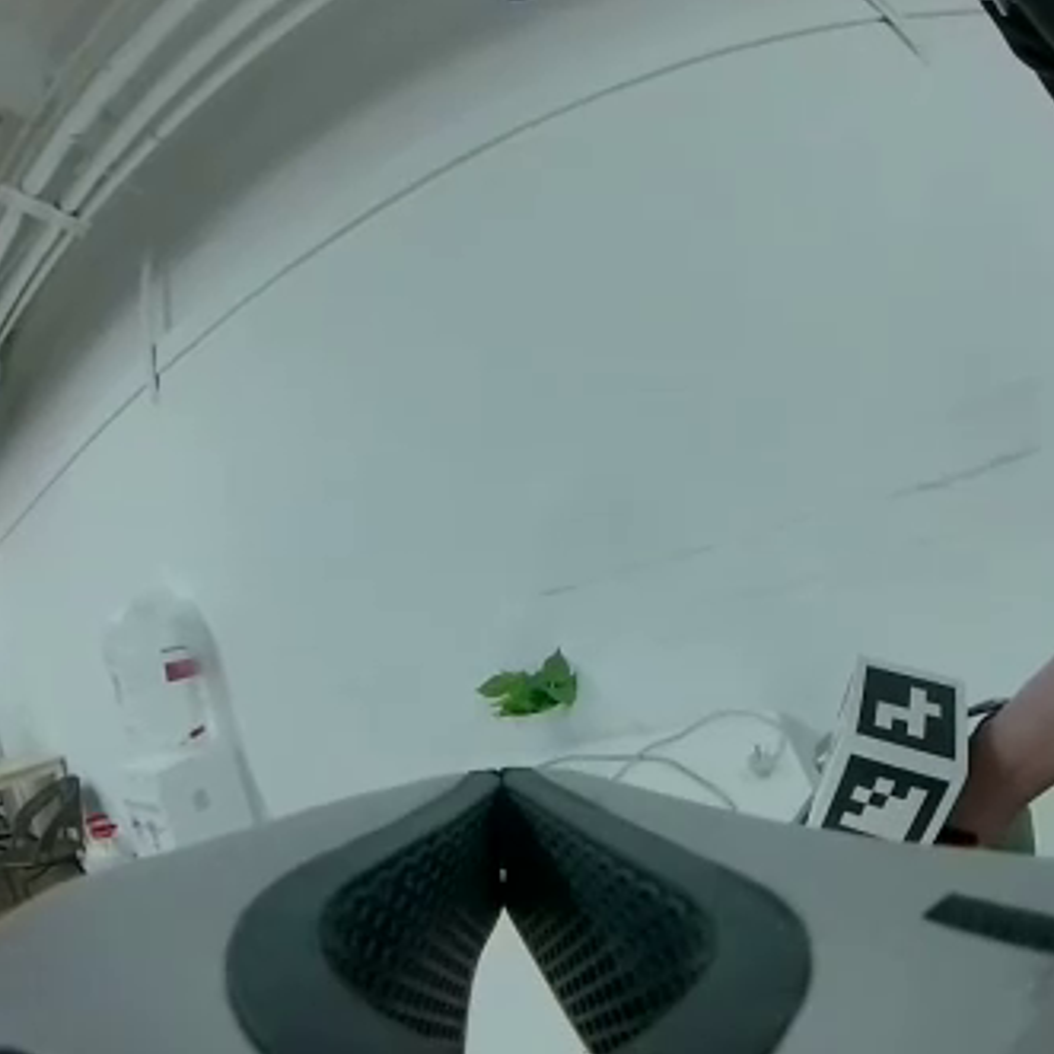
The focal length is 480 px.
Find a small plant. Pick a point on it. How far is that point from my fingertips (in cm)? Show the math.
Where the fingertips would meet: pixel (519, 765), depth ~ 11.0 cm
Small plant: pixel (520, 695), depth ~ 90.3 cm
Ahead = object depth - fingertip depth = 90.3 - 11.0 = 79.3 cm
Right of the fingertips ~ 5.7 cm
Down from the fingertips ~ 24.0 cm
Straight-line distance = sqrt(ahead**2 + right**2 + down**2) = sqrt(79.3**2 + 5.7**2 + 24.0**2) = 83.0 cm
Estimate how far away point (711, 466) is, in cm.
85.6
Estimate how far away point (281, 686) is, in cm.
128.2
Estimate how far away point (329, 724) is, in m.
1.211
